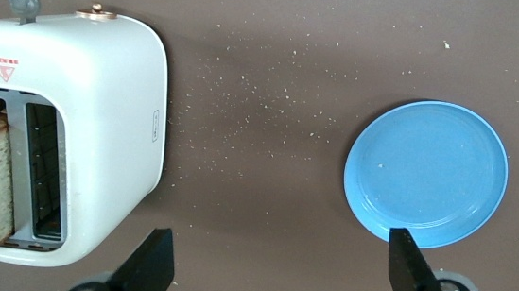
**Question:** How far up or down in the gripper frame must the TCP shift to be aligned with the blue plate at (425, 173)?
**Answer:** 2.4 inches down.

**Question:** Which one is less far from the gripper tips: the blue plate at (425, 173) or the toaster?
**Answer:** The toaster.

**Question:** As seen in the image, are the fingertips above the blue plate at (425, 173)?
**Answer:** No.

